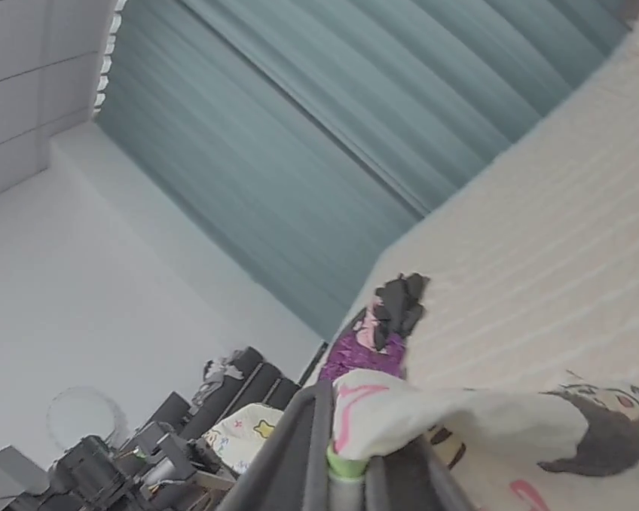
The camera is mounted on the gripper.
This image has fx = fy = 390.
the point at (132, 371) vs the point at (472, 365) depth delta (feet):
6.5
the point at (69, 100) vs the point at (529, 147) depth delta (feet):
4.5
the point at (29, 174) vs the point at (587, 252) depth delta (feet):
7.4
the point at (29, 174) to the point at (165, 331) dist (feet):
6.0
